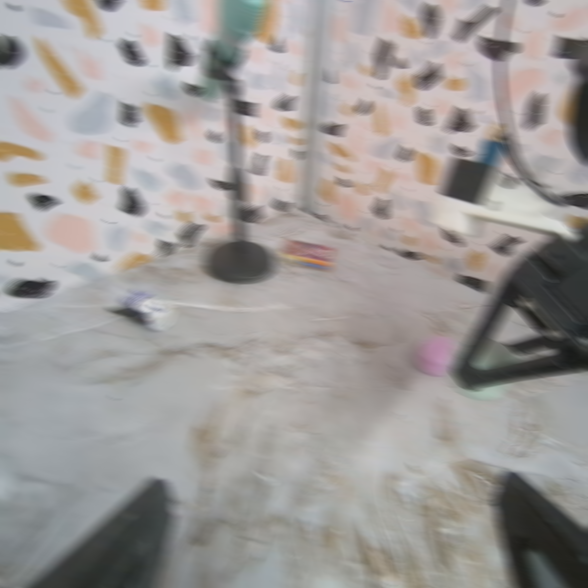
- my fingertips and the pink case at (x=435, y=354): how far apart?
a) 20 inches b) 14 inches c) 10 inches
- b
